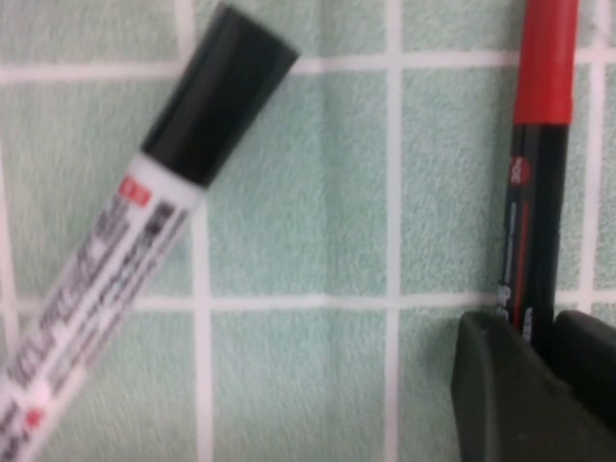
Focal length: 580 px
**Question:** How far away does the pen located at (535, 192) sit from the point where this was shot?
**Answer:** ~10.7 centimeters

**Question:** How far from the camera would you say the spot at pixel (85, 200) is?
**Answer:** ~11.9 centimeters

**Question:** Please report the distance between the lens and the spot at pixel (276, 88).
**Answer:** ~11.3 centimeters

